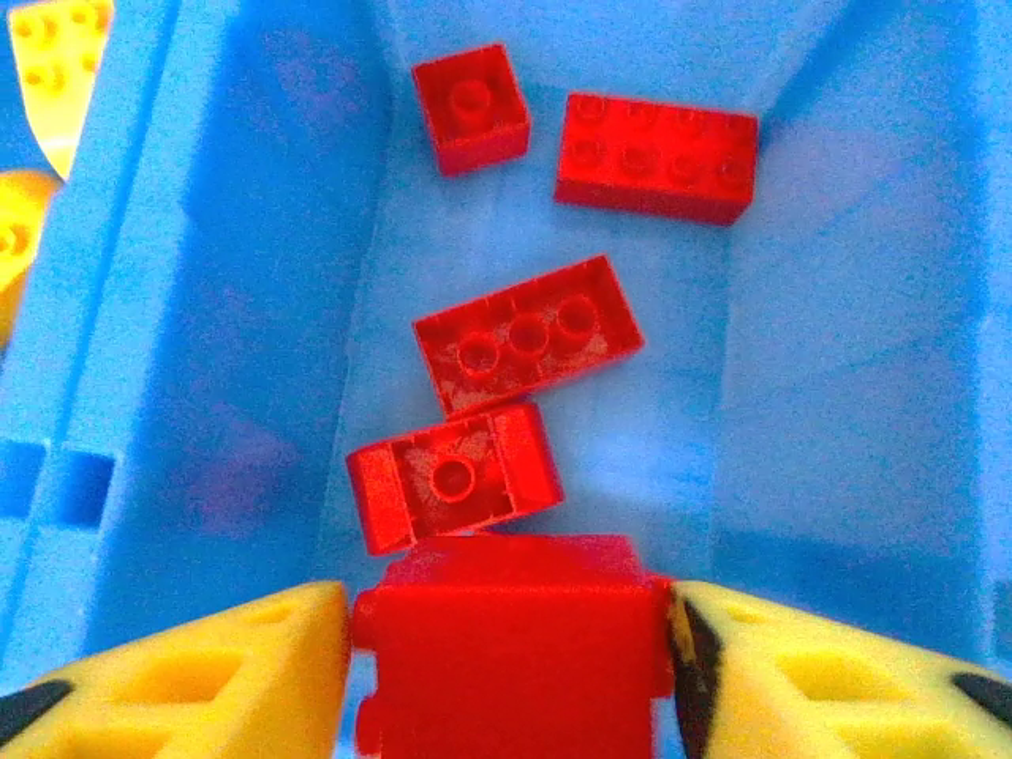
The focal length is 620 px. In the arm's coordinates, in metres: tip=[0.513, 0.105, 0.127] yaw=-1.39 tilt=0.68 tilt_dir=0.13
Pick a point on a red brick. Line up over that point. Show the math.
Red brick: pixel (506, 663)
Where the gripper would land: (508, 615)
Error right in the picture ≈ -0.001 m
Error up in the picture ≈ -0.005 m
Picture right, in the arm's axes = (cos(yaw), sin(yaw)) = (cos(-1.39), sin(-1.39)) = (0.180, -0.984)
Picture up, in the arm's axes = (-sin(yaw), cos(yaw)) = (0.984, 0.180)
Move = error right · picture right + error up · picture up = -0.001 · (0.180, -0.984) + (-0.005) · (0.984, 0.180) = (-0.005, 0.000) m
Goal = tip + move = (0.513, 0.105) + (-0.005, 0.000) = (0.508, 0.105) m
Distance to move = √((-0.005)² + 0.000²) = 0.005 m
Already lined up (within 0.02 m)? 0.005 < 0.02, so yes
